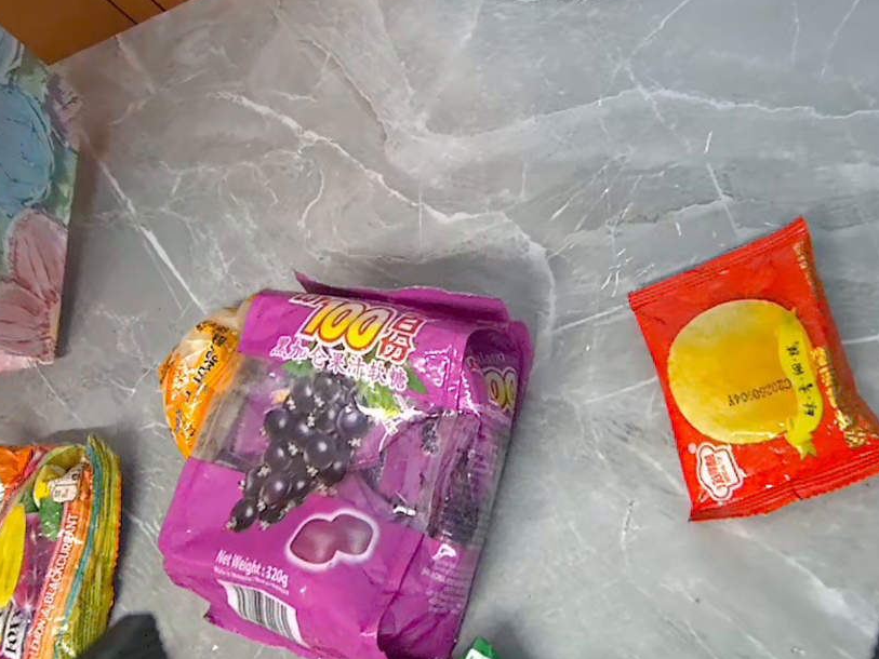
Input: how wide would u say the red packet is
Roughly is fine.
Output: 0.07m
